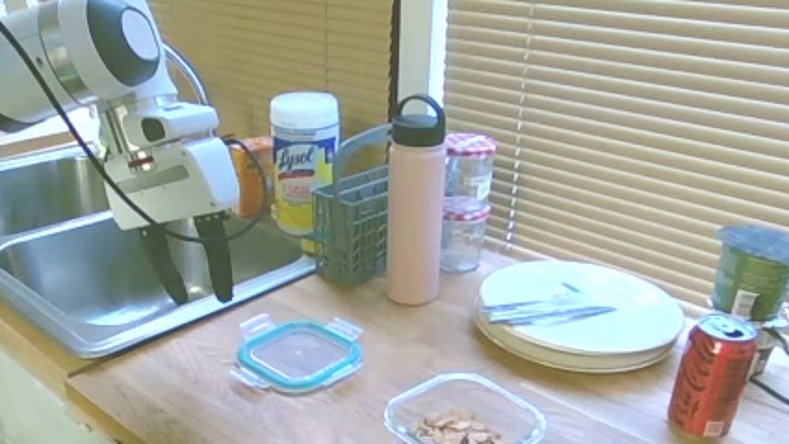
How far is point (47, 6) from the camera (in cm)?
64.1
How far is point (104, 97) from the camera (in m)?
0.677
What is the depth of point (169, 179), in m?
0.762
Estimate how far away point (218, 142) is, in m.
0.737
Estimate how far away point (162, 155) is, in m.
0.738
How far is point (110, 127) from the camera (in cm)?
75.0
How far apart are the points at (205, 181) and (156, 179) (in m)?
0.091
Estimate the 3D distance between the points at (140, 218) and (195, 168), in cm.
14.5
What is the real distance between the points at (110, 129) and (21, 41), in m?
0.128
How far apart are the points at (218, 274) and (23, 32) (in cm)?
28.8
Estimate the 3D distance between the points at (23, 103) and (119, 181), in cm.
17.4
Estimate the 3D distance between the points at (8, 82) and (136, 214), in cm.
21.0
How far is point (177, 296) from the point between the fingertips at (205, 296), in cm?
4.1
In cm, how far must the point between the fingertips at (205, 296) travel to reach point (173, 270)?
5.3
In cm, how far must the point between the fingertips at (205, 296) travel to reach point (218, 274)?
6.0
